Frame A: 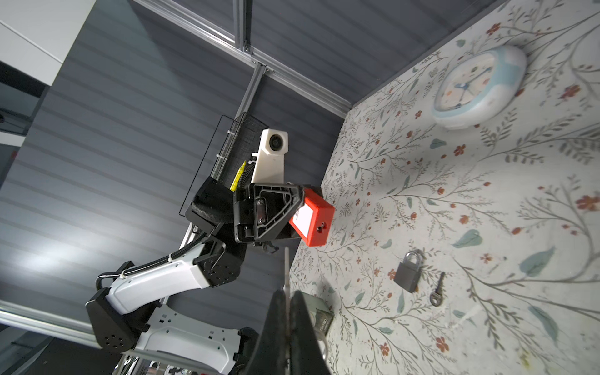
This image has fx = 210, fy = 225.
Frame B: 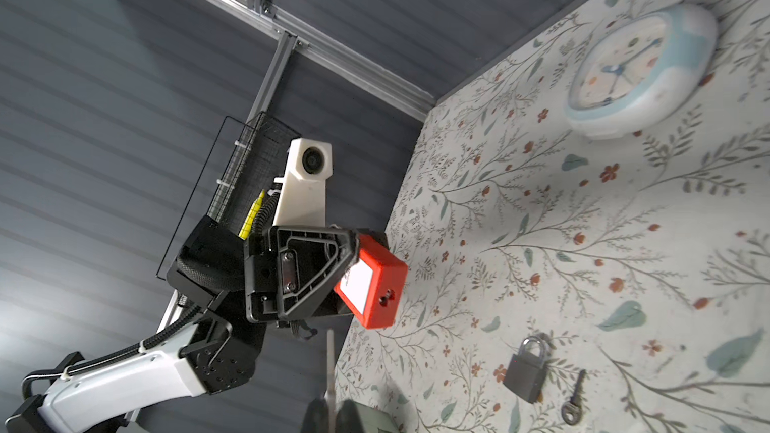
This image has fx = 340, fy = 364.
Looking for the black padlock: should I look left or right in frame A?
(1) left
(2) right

(2)

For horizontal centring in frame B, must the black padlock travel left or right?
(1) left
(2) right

(1)

